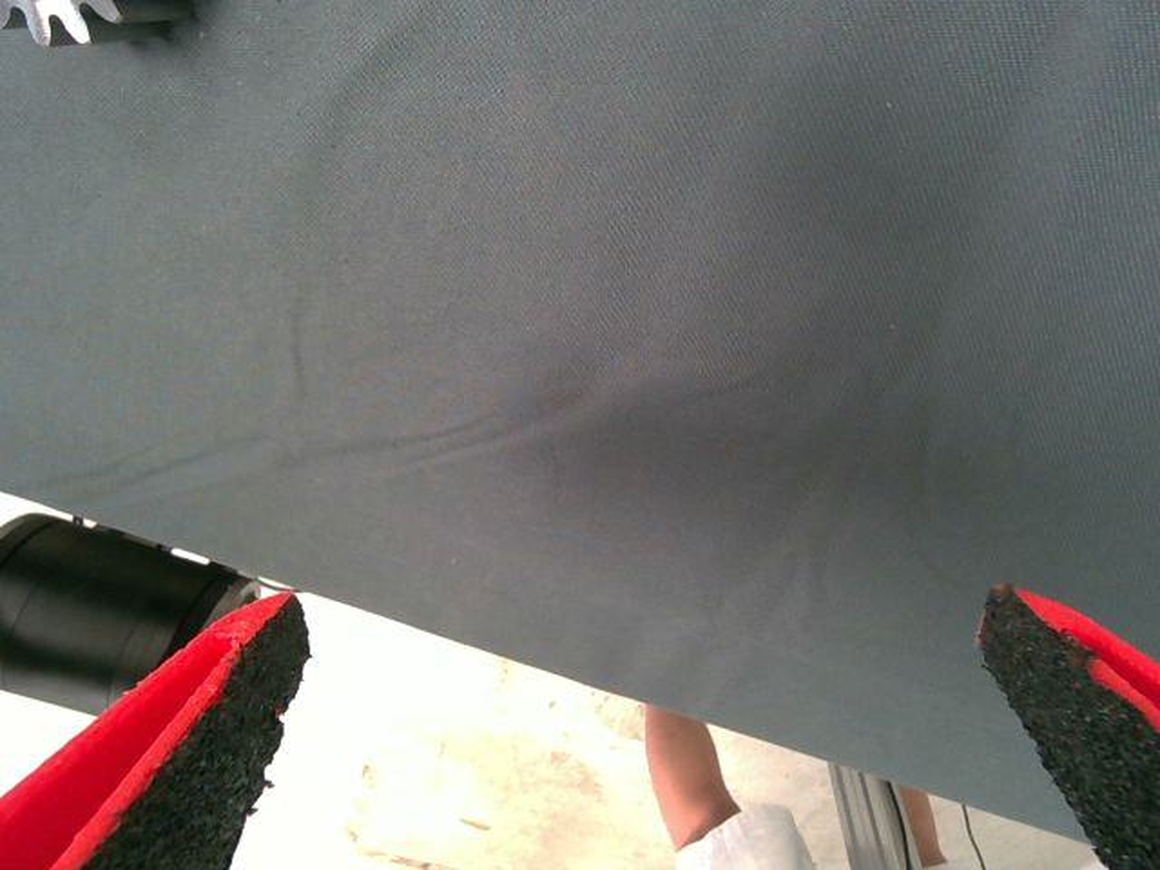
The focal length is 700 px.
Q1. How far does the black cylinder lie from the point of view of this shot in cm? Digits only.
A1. 44.0

